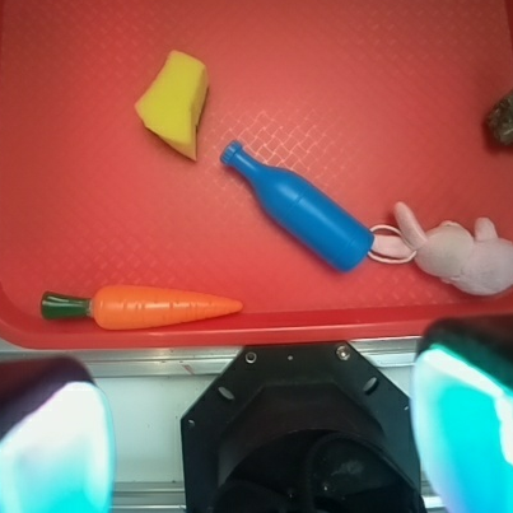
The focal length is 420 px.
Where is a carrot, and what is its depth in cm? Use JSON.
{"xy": [117, 307], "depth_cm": 25.3}
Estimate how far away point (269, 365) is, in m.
0.261
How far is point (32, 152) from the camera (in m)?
0.281
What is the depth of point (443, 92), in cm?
29.3
